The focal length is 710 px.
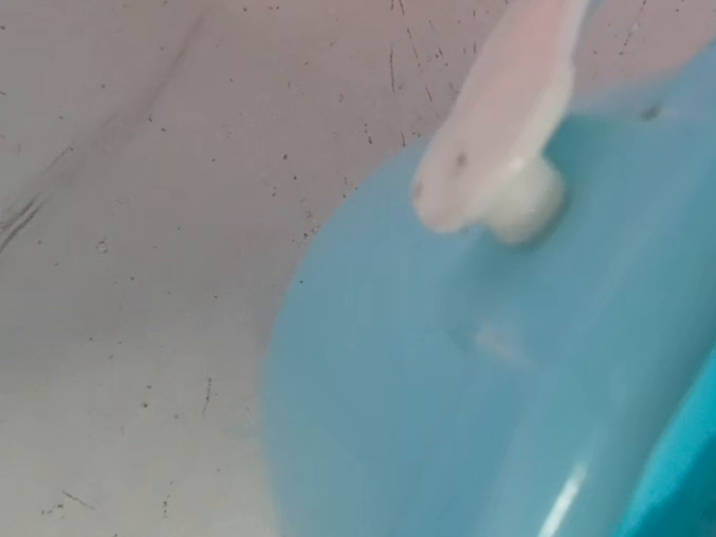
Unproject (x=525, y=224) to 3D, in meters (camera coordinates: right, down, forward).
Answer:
(0.017, -0.004, 0.069)

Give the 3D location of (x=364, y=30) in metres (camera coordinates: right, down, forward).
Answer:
(0.004, -0.103, 0.329)

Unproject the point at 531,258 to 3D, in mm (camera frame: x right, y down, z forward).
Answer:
(17, -1, 68)

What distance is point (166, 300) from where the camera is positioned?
28.8 cm

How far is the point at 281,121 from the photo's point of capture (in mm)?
312

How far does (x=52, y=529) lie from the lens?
26.4 cm

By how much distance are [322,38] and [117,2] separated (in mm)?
86

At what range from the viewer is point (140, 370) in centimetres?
28.1

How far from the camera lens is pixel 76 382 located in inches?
10.84

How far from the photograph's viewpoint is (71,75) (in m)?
0.30

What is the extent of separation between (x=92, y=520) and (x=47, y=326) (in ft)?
0.23

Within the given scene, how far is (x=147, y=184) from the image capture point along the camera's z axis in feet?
0.97

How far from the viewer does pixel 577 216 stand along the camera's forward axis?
6.5 cm

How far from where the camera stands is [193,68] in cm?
30.9
